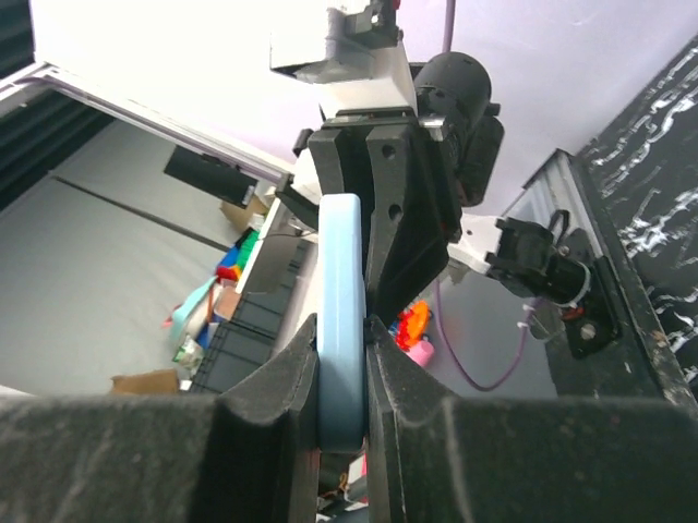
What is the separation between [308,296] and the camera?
279.2cm

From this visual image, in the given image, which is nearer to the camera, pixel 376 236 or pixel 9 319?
pixel 376 236

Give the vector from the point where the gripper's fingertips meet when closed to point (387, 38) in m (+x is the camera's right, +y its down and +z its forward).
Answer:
(0.019, -0.125, 0.047)

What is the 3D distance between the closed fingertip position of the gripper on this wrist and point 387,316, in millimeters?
110

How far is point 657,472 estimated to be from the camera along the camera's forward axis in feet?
0.102

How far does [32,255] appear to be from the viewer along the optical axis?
2734mm

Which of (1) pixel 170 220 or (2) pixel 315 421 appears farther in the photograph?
(1) pixel 170 220

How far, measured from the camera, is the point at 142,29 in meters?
0.734

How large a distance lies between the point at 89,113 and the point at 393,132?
3.888 metres

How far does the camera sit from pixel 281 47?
0.201 meters

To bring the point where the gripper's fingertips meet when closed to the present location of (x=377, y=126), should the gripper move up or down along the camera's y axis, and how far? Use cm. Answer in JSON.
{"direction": "up", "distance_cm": 9.4}

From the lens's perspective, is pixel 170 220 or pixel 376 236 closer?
pixel 376 236

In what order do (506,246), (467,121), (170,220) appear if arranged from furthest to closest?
(170,220), (506,246), (467,121)

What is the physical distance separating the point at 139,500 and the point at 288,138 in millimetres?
855

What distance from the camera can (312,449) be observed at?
8.4cm

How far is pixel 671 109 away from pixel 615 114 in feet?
0.371

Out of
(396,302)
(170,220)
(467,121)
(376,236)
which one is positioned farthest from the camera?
(170,220)

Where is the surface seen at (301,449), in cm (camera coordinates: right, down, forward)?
(-0.7, 2.7, 6.4)

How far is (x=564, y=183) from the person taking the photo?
0.713 metres

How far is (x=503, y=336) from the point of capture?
702 millimetres

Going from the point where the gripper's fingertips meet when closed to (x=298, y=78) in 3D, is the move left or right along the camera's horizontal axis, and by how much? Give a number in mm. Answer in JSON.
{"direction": "left", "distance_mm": 25}

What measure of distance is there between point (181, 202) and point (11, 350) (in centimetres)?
150.8

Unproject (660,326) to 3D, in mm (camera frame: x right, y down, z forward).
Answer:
(326, 63, 444)

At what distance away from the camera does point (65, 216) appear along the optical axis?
2967mm

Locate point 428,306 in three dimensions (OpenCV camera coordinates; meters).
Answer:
(0.190, 0.099, 1.036)

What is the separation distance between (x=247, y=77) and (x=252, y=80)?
0.011 meters

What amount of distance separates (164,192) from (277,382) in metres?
3.638
